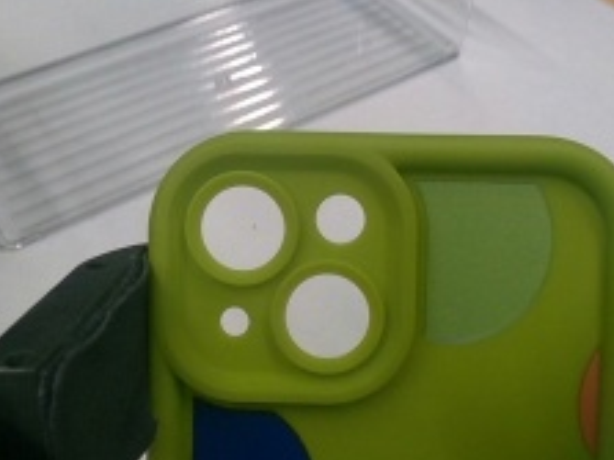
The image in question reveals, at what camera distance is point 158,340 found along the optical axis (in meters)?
0.09

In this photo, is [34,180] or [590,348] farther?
[34,180]

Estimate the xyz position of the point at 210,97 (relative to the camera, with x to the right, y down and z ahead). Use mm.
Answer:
(-48, -66, 302)

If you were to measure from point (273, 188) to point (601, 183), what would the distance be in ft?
0.15

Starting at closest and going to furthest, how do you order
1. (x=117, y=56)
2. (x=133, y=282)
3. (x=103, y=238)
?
(x=133, y=282) < (x=117, y=56) < (x=103, y=238)

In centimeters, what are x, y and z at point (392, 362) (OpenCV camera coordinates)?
(1.2, 1.9, 8.3)

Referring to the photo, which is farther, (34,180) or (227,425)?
(34,180)

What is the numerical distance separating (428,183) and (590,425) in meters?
0.04

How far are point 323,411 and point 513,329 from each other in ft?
0.10

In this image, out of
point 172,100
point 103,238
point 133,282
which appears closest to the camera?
point 133,282

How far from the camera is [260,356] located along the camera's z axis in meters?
0.09

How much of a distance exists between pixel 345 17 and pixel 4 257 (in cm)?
21.9

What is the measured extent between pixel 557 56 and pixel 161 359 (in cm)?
31.4

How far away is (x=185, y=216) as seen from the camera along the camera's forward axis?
0.09 m

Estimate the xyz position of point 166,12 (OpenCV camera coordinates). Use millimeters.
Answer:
(-80, -124, 348)

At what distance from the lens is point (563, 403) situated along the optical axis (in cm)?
8.3

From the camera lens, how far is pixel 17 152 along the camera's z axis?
274 mm

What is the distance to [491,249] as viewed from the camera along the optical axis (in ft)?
0.27

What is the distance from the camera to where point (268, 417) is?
88mm

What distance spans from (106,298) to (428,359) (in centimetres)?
4.4

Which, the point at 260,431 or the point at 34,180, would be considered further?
the point at 34,180

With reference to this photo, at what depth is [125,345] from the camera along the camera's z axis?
2.97 inches

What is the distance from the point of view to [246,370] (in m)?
0.09
